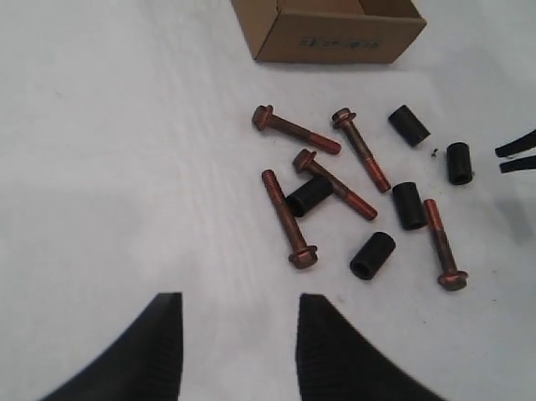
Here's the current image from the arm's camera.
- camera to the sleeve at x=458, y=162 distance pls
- about 40 centimetres
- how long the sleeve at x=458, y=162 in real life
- about 4 centimetres
